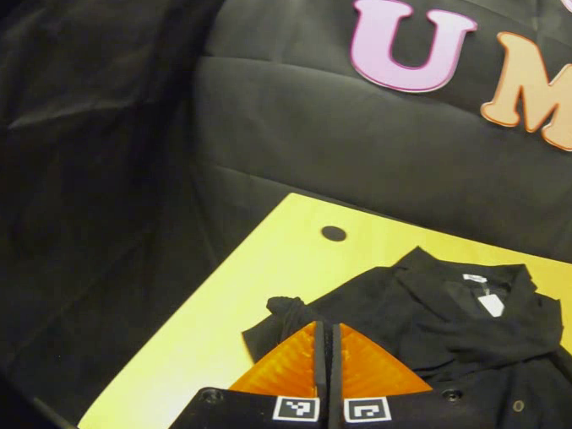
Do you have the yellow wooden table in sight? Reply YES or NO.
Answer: YES
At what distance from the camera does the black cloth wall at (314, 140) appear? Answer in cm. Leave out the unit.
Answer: 65
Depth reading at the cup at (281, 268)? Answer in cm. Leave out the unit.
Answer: No cup visible
